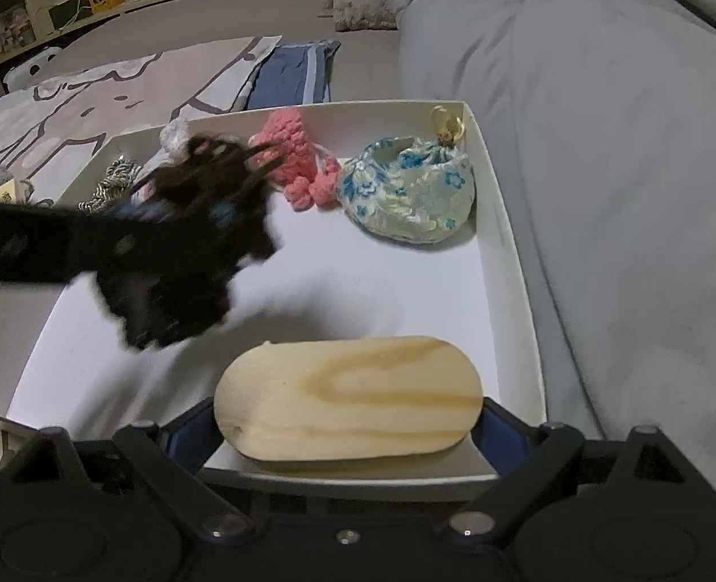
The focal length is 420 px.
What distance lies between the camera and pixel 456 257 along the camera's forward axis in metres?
0.25

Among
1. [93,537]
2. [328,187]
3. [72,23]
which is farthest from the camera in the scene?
[72,23]

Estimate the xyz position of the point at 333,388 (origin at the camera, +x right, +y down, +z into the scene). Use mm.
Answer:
(-7, 29, 123)

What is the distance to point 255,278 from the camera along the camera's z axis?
25.8 centimetres

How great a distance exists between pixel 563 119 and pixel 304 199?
17.9cm

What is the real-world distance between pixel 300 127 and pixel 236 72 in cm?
25.9

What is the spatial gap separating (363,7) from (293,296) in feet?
2.02

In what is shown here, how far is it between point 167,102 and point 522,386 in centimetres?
50.2

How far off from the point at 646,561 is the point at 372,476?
0.288 ft

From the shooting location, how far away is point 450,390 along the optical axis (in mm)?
121

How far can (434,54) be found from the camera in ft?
1.18

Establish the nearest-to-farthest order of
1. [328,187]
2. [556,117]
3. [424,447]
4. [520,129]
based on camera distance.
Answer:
[424,447]
[556,117]
[520,129]
[328,187]

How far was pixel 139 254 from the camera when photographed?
0.333 feet

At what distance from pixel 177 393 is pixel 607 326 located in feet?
0.68

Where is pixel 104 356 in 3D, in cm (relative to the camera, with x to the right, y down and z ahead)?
(-15.9, 4.0, 22.8)

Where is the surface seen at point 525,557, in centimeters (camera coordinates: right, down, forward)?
(2.3, 3.6, 4.5)

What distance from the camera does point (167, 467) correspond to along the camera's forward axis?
68mm

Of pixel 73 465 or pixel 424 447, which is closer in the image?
pixel 73 465

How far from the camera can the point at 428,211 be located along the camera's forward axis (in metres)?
0.25

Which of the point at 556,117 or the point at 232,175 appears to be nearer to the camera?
the point at 232,175

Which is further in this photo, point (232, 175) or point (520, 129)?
point (520, 129)

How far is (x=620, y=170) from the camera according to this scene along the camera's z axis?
15.3 centimetres

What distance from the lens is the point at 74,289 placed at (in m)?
0.27
